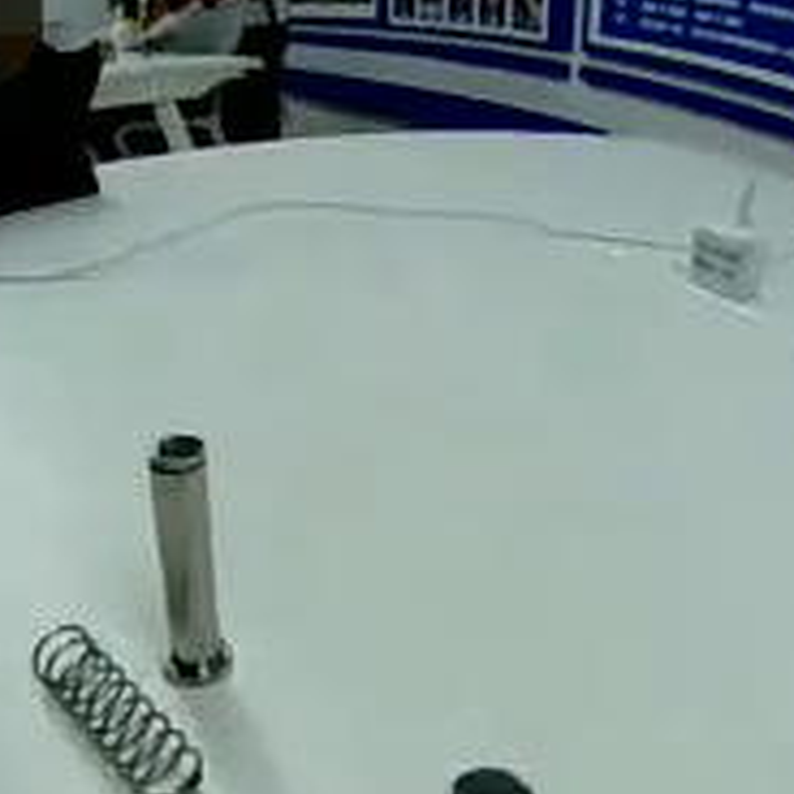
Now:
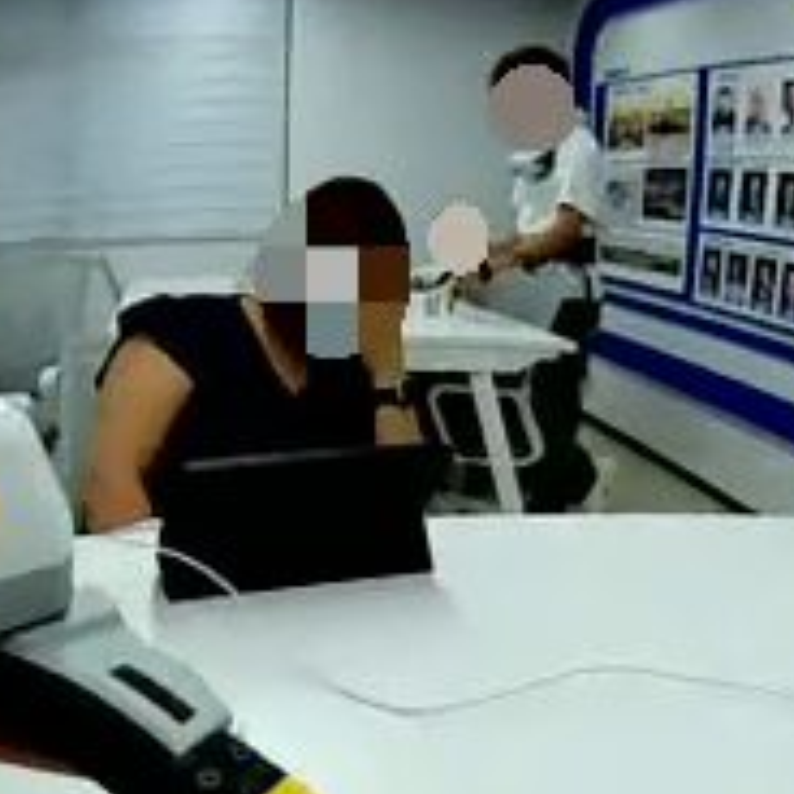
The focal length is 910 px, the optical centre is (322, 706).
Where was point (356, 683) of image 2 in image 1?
[3, 270]
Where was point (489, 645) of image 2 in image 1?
[153, 220]
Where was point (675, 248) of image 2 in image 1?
out of view
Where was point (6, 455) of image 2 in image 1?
moved
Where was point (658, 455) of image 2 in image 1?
hidden
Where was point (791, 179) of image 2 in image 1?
out of view
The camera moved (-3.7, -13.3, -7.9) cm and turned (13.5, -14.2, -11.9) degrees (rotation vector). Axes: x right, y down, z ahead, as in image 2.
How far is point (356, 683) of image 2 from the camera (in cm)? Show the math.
Same point in image 1: (3, 270)
Lens distortion: too large to triangulate
Depth ≈ 60.1 cm
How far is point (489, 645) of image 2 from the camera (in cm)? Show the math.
Same point in image 1: (153, 220)
Lens distortion: too large to triangulate
Depth ≈ 65.6 cm
